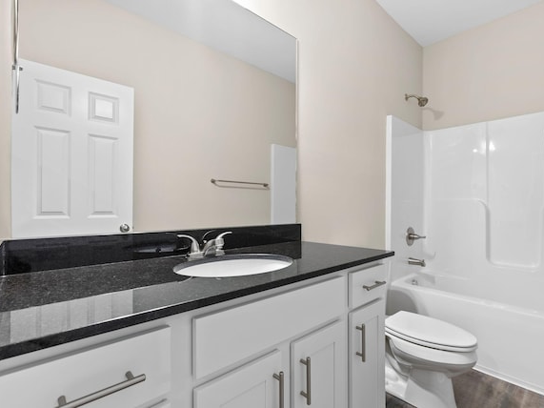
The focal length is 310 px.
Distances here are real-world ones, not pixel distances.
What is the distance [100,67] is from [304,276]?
95 centimetres

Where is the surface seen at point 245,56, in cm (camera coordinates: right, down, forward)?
(-13, -71, 149)

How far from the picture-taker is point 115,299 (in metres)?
0.66

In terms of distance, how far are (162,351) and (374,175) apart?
6.26 ft

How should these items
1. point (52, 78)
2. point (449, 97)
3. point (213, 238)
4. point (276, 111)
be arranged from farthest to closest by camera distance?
point (449, 97) > point (276, 111) > point (213, 238) > point (52, 78)

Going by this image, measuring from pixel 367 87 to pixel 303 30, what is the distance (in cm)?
67

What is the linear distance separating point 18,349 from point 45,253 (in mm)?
561

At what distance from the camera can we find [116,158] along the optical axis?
107 centimetres

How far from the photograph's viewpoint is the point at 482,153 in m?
2.47

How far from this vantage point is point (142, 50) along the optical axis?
1137mm

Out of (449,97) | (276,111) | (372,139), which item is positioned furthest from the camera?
(449,97)

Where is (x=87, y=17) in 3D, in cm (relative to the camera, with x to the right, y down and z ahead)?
(-59, -60, 100)

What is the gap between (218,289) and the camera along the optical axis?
29.4 inches

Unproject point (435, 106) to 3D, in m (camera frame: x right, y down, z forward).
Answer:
(1.52, -0.90, 2.82)

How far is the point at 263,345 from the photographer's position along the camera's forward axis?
83cm

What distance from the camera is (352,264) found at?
1.11 metres

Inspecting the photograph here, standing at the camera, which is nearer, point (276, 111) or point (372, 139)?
point (276, 111)

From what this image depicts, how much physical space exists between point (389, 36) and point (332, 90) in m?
0.98

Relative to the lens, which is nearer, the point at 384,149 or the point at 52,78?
the point at 52,78

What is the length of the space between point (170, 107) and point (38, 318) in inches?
34.8

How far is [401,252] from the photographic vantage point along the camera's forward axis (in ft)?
7.90

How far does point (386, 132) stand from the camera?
2.31 m

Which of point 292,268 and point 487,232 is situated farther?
point 487,232
